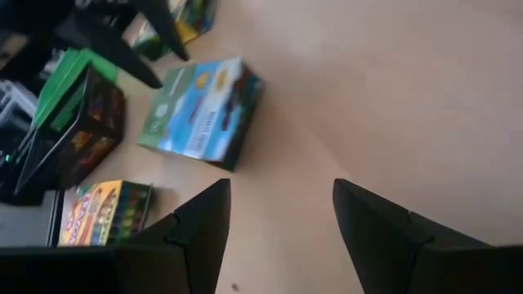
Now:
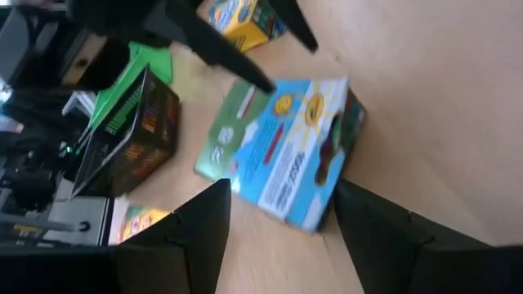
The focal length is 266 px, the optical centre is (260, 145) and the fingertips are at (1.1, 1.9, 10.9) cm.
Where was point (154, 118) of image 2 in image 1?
[100, 109]
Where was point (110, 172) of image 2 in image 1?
[59, 160]
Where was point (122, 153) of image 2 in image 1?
[69, 141]
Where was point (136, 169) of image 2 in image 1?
[85, 158]
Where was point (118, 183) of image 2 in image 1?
[66, 173]
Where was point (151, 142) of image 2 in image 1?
[98, 130]
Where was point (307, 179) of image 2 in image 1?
[216, 127]
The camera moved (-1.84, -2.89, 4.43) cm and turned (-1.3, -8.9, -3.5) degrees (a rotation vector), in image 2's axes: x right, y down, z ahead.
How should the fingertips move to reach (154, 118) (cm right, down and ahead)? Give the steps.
In image 1: (100, 109)
Lens distortion: small
With the camera's turn undone = (100, 109) rotated by (1.3, 8.9, 3.5) degrees = (154, 98)
Disparity in y = 98 - 118 = -20 px
Pixels from centre = 98 - 145 = -47 px
Depth = (focal length × move down - pixels from centre × move ahead) / disparity = (266 × (-2.89) - (-47) × 4.43) / (-20) = (-768.74 - (-208.21)) / (-20) = -560.53 / (-20) = 28.0 cm
Right of the camera = (x - centre x) × depth / focal length = (154 - 260) × 28.0 / 266 = -11.2 cm
Down from the camera = (y - centre y) × depth / focal length = (118 - 145) × 28.0 / 266 = -2.8 cm
From the fingertips = (right, down, depth) - fingertips = (-11.2, -2.8, 28.0) - (1.1, 1.9, 10.9) = (-12.3, -4.7, 17.1) cm
Between the fingers? no
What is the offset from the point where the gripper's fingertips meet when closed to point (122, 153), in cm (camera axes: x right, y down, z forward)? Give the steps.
In image 1: (69, 141)
Lens distortion: small
With the camera's turn undone = (69, 141) rotated by (1.3, 8.9, 3.5) degrees = (126, 126)
Disparity in y = 126 - 153 = -27 px
Pixels from centre = 126 - 145 = -19 px
Depth = (focal length × move down - pixels from centre × move ahead) / disparity = (266 × (-2.89) - (-19) × 4.43) / (-27) = (-768.74 - (-84.17)) / (-27) = -684.57 / (-27) = 25.4 cm
Right of the camera = (x - centre x) × depth / focal length = (122 - 260) × 25.4 / 266 = -13.2 cm
Down from the camera = (y - centre y) × depth / focal length = (153 - 145) × 25.4 / 266 = 0.8 cm
From the fingertips = (right, down, depth) - fingertips = (-13.2, 0.8, 25.4) - (1.1, 1.9, 10.9) = (-14.3, -1.1, 14.5) cm
Between the fingers? no
